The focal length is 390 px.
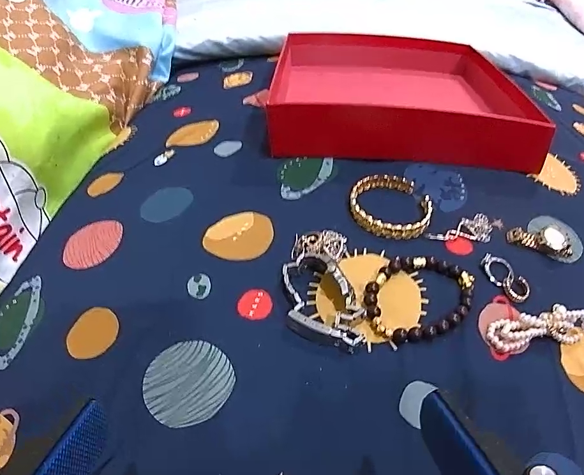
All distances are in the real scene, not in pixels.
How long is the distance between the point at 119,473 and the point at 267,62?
1.666ft

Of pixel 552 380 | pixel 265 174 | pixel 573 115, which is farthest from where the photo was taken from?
pixel 573 115

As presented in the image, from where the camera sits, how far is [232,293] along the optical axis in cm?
22.1

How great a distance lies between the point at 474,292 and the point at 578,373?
0.083 meters

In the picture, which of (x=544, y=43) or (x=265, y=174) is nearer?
(x=265, y=174)

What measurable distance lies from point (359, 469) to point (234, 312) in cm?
10.7

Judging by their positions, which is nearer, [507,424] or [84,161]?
[507,424]

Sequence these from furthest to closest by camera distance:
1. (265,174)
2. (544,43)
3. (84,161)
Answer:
(544,43), (84,161), (265,174)

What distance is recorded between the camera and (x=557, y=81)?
19.16 inches

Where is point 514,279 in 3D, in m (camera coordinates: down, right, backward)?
(0.023, 0.142, -0.221)

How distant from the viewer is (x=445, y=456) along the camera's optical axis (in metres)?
0.090

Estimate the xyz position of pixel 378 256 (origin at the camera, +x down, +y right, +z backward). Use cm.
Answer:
(1.1, 5.3, -23.8)

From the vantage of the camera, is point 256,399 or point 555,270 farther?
point 555,270

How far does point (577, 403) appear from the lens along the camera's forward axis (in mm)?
158

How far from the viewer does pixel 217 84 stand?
18.13 inches

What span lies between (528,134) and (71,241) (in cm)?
36.9

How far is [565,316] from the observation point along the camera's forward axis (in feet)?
0.603

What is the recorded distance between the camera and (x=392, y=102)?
1.305ft

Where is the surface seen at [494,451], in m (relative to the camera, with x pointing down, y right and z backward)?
(0.049, 0.050, -0.074)

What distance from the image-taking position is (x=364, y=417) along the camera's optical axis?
16.6cm

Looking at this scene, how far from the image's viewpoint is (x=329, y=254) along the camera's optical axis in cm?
23.7

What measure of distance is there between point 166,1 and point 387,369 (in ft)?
2.460

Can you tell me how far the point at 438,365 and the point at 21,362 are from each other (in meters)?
0.237
